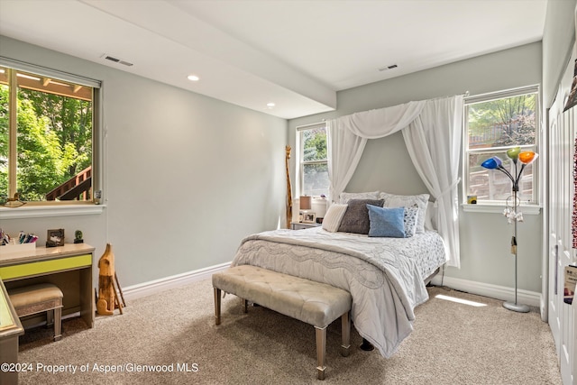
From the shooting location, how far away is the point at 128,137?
10.8 feet

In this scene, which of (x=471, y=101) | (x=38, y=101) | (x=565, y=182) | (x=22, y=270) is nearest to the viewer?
(x=565, y=182)

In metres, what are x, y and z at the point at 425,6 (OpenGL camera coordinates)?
(1.21, 1.63, -2.60)

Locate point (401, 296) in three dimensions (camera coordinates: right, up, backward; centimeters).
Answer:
(81, -74, -212)

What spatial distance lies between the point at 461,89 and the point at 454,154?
2.68 ft

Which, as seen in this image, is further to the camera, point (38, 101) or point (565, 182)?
point (38, 101)

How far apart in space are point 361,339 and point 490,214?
7.17 ft

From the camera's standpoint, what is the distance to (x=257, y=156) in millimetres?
4867

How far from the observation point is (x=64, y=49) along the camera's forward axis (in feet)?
9.13

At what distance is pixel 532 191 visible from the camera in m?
3.18

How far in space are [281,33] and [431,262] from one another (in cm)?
284

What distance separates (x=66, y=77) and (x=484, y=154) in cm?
457

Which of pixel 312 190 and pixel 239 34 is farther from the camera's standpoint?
pixel 312 190

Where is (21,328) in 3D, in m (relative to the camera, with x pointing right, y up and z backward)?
(-0.80, -0.41, -0.89)

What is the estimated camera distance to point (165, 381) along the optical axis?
1905 mm

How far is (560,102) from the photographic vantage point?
6.23 feet

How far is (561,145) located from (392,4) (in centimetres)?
172

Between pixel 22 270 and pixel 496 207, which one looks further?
pixel 496 207

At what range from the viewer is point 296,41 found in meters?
3.20

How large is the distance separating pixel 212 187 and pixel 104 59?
6.32 feet

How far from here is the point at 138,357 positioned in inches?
85.4

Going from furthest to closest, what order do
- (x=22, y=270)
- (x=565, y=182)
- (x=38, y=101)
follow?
(x=38, y=101), (x=22, y=270), (x=565, y=182)

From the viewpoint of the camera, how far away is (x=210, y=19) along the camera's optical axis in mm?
2807
